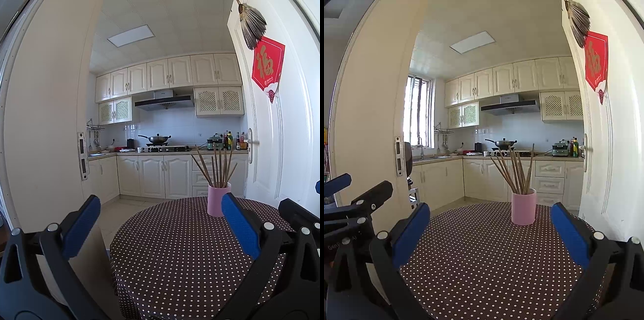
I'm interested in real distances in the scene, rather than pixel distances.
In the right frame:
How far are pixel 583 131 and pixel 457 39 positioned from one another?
2.22 meters

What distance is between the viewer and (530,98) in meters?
2.29

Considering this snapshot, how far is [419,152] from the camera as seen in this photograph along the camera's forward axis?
236.5 cm

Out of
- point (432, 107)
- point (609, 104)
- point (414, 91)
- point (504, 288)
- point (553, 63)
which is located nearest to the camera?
point (504, 288)

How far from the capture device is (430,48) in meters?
1.58

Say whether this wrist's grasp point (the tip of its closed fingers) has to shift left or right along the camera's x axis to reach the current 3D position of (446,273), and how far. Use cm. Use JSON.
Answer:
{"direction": "left", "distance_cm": 8.8}

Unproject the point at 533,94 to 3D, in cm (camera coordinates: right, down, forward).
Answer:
(75.7, -101.5, 210.7)

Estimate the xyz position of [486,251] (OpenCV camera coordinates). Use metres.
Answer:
(0.005, 0.224, 0.328)

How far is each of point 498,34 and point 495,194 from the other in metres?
2.25

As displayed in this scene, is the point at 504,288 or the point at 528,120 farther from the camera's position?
the point at 528,120

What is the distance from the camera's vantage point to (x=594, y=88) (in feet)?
1.80

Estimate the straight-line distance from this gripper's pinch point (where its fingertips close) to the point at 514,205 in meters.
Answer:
0.35

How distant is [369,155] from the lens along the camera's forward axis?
1.241 feet

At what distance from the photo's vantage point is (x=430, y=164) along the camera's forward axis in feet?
6.34

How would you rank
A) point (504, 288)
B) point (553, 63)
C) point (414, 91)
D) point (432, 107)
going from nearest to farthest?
point (504, 288) < point (553, 63) < point (414, 91) < point (432, 107)

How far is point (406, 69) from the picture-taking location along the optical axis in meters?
0.47

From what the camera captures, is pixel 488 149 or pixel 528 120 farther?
pixel 488 149

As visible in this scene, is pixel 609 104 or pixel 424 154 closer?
pixel 609 104

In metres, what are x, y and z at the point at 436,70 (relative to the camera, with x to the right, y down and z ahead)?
(-0.865, -1.598, 2.303)

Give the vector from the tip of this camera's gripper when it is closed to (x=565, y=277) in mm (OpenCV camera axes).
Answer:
(151, 196, 69)

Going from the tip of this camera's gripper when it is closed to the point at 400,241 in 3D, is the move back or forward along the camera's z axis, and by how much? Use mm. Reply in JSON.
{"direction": "back", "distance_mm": 61}

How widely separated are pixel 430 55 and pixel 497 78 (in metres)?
1.13

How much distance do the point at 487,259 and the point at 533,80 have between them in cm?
227.9

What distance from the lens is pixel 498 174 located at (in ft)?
7.29

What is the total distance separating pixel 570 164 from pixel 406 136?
2.46 metres

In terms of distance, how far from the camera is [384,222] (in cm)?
40.6

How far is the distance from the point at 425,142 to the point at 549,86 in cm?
225.4
